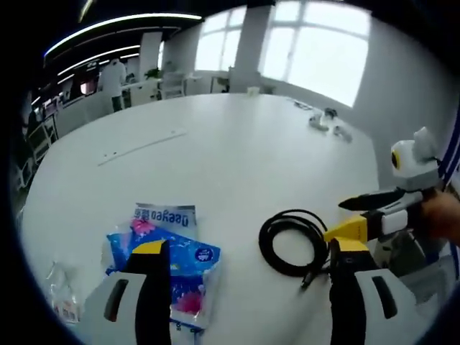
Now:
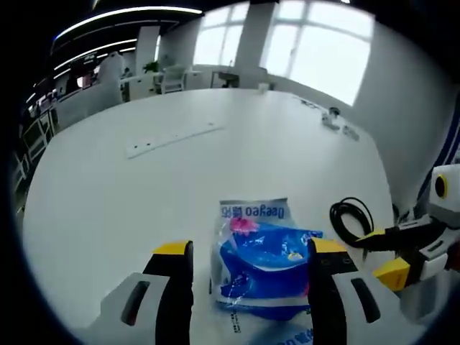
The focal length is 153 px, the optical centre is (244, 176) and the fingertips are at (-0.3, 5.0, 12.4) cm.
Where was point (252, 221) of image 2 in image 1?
[152, 225]
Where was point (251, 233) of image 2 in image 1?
[145, 235]
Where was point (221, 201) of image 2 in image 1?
[138, 203]
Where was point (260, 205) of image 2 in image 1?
[163, 211]
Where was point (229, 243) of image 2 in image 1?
[118, 241]
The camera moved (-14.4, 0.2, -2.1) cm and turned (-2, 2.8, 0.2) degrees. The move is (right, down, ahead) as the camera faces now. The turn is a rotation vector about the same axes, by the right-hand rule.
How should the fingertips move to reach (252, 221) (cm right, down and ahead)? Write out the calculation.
Match in image 1: (152, 225)
Lens distortion: too large to triangulate
Depth by eye ~ 19.0 cm
Right of the camera ~ 1.0 cm
Down from the camera ~ 5.8 cm
From the fingertips = (right, down, depth) - fingertips = (1.0, 5.8, 19.0) - (-0.3, 5.0, 12.4) = (1.3, 0.8, 6.6) cm
If I closed now, would that point be between the fingertips? no
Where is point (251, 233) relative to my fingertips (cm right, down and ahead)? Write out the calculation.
Match in image 1: (145, 235)
Lens distortion: too large to triangulate
Depth by eye ~ 17.5 cm
Right of the camera ~ 0.9 cm
Down from the camera ~ 6.8 cm
From the fingertips = (right, down, depth) - fingertips = (0.9, 6.8, 17.5) - (-0.3, 5.0, 12.4) = (1.2, 1.8, 5.1) cm
If I closed now, would that point be between the fingertips? no
